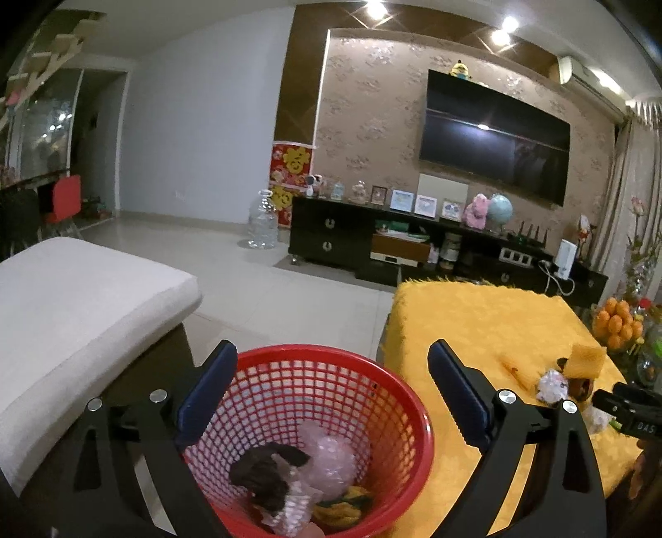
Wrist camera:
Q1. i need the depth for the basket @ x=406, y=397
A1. Somewhere near 7.8 inches.

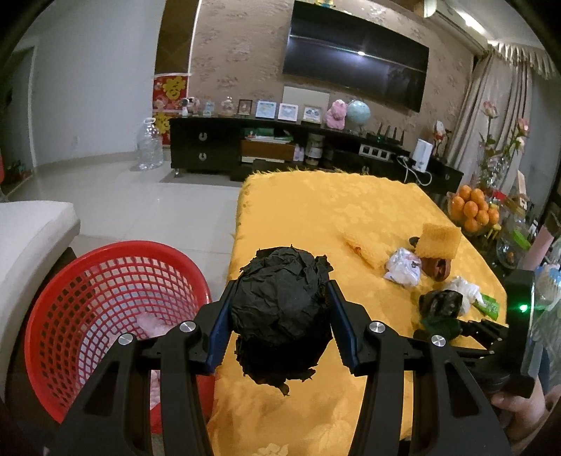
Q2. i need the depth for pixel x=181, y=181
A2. Somewhere near 53.8 inches.

